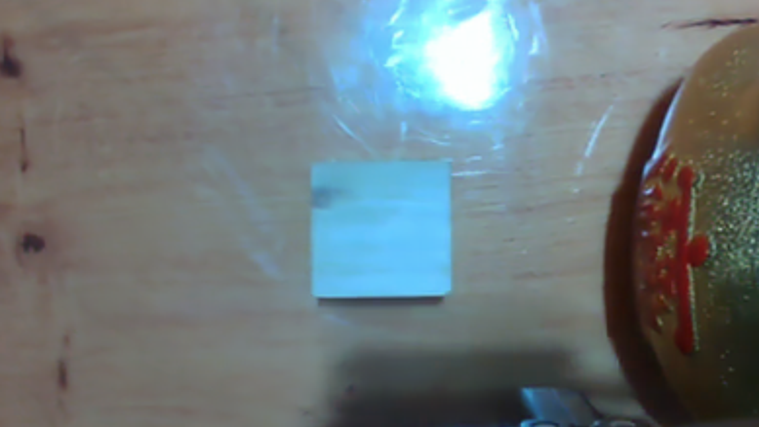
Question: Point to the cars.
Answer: The camera can't see the cars from here.

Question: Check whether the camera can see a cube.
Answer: Yes.

